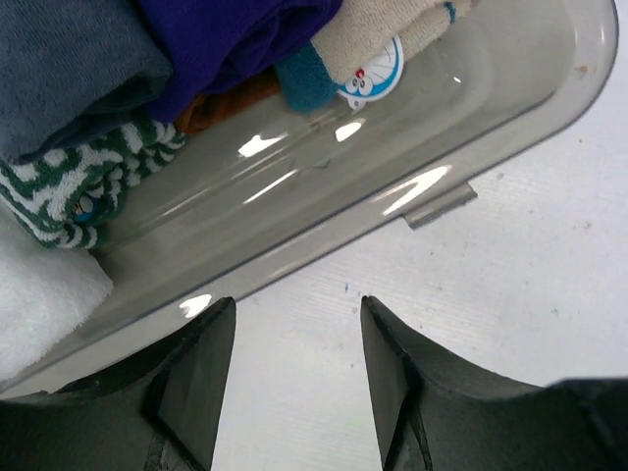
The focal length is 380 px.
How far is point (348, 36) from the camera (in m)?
0.183
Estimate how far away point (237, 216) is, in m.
0.276
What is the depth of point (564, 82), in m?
0.254
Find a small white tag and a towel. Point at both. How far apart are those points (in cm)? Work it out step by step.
Small white tag: at (374, 80), depth: about 19.7 cm
Towel: at (81, 63), depth: about 12.8 cm
Difference across the image: about 11.1 cm
Depth difference = 19.7 - 12.8 = 6.9 cm
Straight-line distance = sqrt(difference across the image^2 + depth difference^2) = sqrt(11.1^2 + 6.9^2) = 13.1 cm
